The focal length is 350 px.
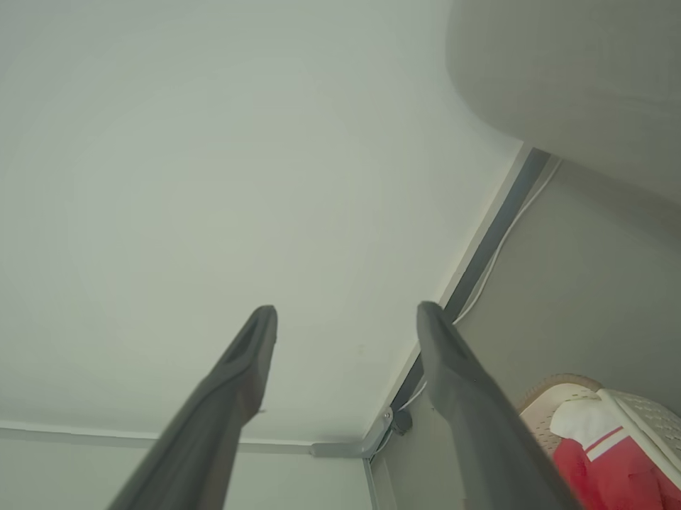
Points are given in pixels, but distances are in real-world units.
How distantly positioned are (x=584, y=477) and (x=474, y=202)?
1.672 ft

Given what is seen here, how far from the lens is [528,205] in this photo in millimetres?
722

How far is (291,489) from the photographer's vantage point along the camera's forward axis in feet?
2.954

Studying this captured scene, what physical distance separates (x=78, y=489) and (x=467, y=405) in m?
1.073

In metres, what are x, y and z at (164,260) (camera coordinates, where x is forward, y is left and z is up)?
(0.689, 0.346, -0.011)

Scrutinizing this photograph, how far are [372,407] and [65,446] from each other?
811mm

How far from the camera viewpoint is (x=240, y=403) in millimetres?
79

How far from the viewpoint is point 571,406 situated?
0.412 metres

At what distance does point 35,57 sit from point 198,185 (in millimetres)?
276

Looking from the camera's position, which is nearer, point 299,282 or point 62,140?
point 62,140

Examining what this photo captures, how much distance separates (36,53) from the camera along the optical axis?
1.643ft

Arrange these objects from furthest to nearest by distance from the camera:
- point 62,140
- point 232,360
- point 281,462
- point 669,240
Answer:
point 281,462 > point 62,140 > point 669,240 > point 232,360

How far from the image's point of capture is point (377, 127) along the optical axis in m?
0.629

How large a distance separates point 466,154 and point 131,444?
1077mm

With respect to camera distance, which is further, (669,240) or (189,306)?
(189,306)

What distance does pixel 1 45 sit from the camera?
1.601 feet

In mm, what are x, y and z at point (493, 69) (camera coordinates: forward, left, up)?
(338, -144, 174)

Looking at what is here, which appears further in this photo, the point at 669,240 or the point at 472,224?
the point at 472,224

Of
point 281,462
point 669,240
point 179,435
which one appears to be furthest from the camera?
point 281,462

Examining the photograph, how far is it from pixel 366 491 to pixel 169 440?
3.649 feet

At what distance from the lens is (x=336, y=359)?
2.936 feet

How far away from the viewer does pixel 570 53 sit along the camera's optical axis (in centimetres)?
23.6

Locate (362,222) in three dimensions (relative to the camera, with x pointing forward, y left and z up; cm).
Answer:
(71.6, -4.5, 6.5)
